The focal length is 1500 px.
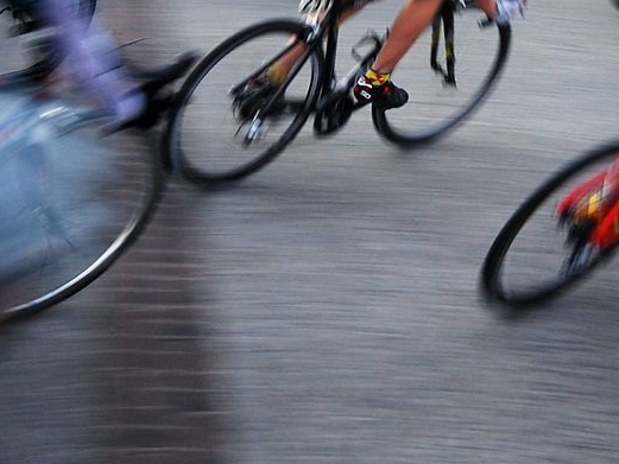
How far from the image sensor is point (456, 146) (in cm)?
695

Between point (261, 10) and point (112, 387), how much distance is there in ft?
15.2

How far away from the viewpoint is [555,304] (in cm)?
534

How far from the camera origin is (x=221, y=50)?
5794mm

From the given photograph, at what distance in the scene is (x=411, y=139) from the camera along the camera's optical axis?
22.4ft

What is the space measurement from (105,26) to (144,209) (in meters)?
3.19

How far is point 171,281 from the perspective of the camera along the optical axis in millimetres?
5336

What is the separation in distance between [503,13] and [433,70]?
741 millimetres

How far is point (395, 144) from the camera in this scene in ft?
22.5

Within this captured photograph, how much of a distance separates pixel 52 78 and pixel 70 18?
0.61ft

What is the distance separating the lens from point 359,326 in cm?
507

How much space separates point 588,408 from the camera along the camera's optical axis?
4.61 metres

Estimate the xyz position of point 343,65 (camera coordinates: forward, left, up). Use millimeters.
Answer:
(8218, -193, 912)

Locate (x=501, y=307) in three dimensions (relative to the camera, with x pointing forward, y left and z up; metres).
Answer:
(5.23, -0.67, -0.26)

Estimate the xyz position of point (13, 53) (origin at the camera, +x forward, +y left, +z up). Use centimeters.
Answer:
(755, 145, 88)

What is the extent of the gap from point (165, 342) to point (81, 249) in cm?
40

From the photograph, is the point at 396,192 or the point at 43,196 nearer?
the point at 43,196

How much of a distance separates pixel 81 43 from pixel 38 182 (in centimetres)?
123

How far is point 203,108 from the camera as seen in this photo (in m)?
6.21
